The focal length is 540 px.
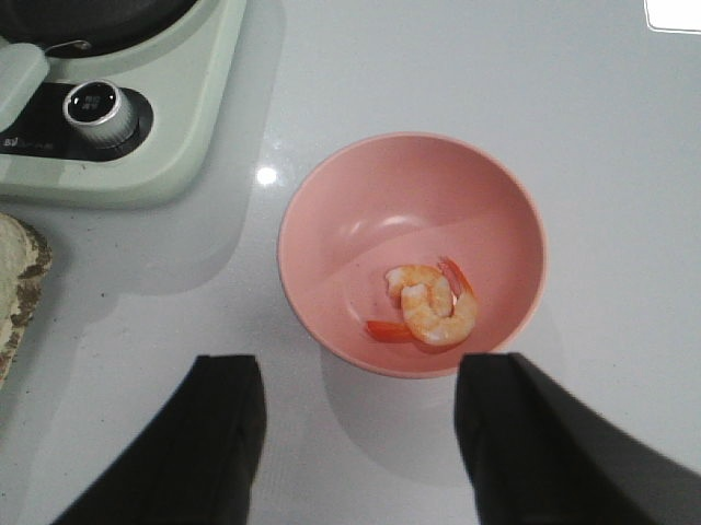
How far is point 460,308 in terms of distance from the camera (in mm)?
300

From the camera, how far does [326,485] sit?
28.5 cm

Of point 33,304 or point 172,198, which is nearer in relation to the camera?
point 33,304

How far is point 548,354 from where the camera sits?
30.5cm

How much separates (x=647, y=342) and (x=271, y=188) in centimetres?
24.4

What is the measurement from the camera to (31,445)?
300 mm

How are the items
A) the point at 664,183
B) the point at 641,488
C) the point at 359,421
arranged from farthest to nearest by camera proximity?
the point at 664,183, the point at 359,421, the point at 641,488

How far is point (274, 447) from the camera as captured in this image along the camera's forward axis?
293 millimetres

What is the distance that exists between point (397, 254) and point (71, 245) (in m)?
0.208

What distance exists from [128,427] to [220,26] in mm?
244

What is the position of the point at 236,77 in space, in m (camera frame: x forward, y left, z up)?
(0.396, 0.081, 0.126)

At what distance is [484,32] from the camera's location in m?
0.403

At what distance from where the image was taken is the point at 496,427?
0.089 m

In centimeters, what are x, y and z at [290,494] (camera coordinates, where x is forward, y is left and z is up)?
(28.4, 2.9, -12.8)

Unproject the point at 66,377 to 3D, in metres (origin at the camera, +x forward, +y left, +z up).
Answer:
(0.314, 0.162, -0.074)

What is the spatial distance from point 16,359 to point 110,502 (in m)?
0.298

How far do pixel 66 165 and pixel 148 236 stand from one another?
0.067m

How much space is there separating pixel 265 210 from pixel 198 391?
0.858 ft

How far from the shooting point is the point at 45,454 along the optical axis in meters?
0.298

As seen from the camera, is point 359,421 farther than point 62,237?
No

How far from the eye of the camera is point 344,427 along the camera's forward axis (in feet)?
0.972

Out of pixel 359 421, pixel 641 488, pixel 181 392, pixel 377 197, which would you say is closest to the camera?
pixel 641 488

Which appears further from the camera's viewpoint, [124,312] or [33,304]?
[124,312]
